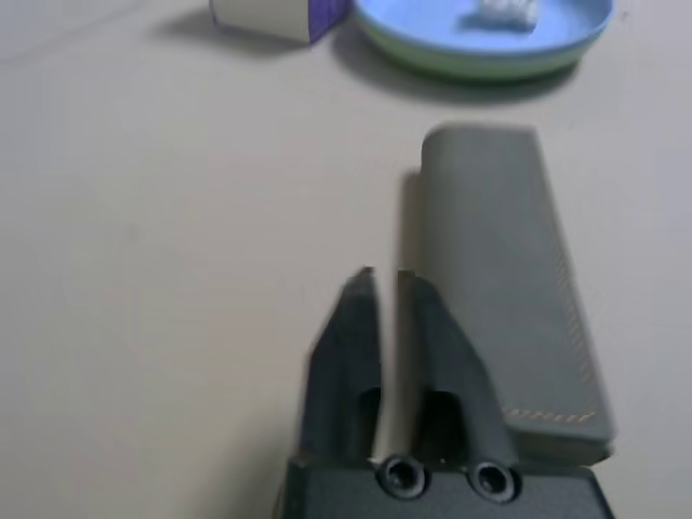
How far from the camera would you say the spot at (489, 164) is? The range from the camera to the spot at (489, 164) is 0.197 metres.
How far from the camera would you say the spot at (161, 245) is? The range from the camera to the spot at (161, 245) is 0.203 metres.
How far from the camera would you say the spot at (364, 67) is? The range from the camera to the spot at (364, 67) is 0.312 metres.
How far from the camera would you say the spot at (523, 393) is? The range from the camera to the spot at (523, 393) is 0.127 metres.
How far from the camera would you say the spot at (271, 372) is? The range from the camera to the spot at (271, 372) is 0.164 metres.
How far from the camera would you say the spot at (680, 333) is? The range from the camera to the spot at (680, 333) is 0.171 metres.
